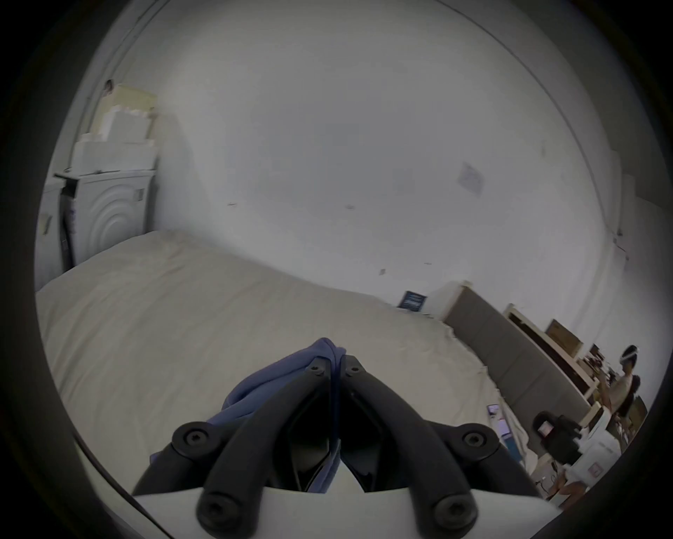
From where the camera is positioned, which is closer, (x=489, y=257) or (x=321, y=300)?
(x=321, y=300)

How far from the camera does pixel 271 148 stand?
35.78 inches

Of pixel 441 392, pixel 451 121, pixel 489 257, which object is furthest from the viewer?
pixel 489 257

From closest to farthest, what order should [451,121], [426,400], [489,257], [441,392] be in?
[426,400], [441,392], [451,121], [489,257]

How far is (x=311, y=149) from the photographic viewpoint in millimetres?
929

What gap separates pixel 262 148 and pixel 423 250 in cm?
112.6

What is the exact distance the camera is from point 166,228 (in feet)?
3.28

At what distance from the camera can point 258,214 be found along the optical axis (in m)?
1.03

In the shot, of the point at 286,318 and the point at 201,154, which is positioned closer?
the point at 286,318

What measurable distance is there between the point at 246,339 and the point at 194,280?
1.205ft

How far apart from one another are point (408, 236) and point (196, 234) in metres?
1.32

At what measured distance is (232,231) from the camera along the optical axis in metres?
1.06

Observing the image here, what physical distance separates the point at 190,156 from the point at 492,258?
87.09 inches

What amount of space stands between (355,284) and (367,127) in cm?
92.3

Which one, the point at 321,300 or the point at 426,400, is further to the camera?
the point at 321,300

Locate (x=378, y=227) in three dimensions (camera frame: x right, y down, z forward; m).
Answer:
(0.235, -0.246, 1.105)

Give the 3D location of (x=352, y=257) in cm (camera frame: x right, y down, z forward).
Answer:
(8.6, -7.8, 116.0)

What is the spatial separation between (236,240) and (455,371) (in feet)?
4.47

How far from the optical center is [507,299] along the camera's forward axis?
4.572 feet

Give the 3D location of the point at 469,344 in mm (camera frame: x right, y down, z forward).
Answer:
(779, 436, 949)

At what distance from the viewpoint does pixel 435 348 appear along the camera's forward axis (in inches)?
34.67

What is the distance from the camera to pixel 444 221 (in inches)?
43.69

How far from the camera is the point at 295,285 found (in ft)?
3.31
